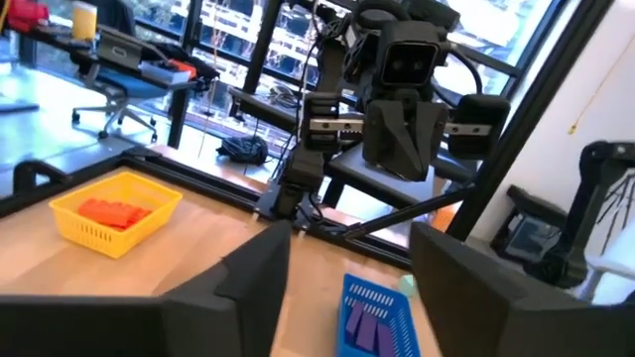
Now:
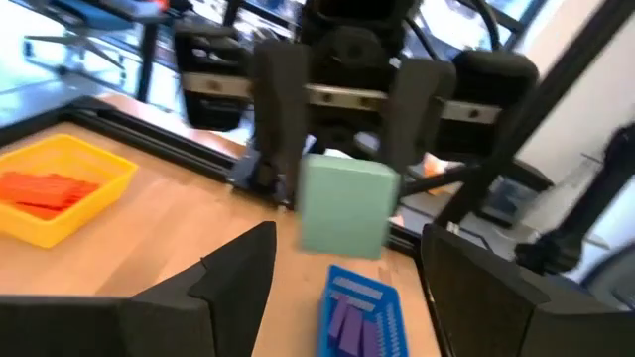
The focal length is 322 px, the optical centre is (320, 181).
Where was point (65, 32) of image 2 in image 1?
[108, 102]
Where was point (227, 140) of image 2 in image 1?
[252, 179]
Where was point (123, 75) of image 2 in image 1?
[154, 136]
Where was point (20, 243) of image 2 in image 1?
[95, 254]
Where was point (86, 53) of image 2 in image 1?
[124, 118]
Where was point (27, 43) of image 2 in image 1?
[76, 114]
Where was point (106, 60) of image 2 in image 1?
[141, 124]
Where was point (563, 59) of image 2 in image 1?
[531, 91]
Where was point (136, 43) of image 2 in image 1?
[164, 108]
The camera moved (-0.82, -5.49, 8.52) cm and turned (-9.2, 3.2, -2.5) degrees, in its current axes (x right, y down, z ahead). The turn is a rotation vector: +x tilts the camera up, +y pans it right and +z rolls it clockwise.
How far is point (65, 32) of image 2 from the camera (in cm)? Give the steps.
Same point in image 1: (108, 102)
Lens distortion: small
Without the rotation = (108, 102) rotated by (9.2, -3.2, 2.5) degrees = (73, 29)
Shift in x = 73 - 65 = 8 px, too small to triangulate
Estimated depth ≈ 251.5 cm
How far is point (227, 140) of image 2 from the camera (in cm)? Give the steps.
Same point in image 1: (252, 179)
Lens distortion: small
Without the rotation = (252, 179) rotated by (9.2, -3.2, 2.5) degrees = (233, 123)
Shift in y = 123 - 140 = -17 px
Pixels from centre = 123 - 181 = -58 px
Depth = (focal length · move down - pixels from centre · move ahead) / shift = (322 · (-5.49) - (-58) · 8.52) / (-17) = (-1767.78 - (-494.16)) / (-17) = -1273.62 / (-17) = 74.9 cm
